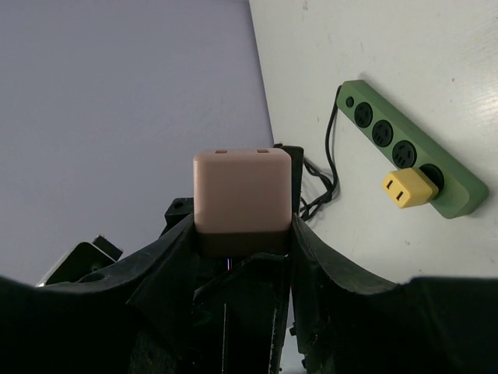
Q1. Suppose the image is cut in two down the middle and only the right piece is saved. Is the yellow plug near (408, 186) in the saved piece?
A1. Yes

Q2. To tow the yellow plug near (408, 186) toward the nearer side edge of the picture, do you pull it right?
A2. Yes

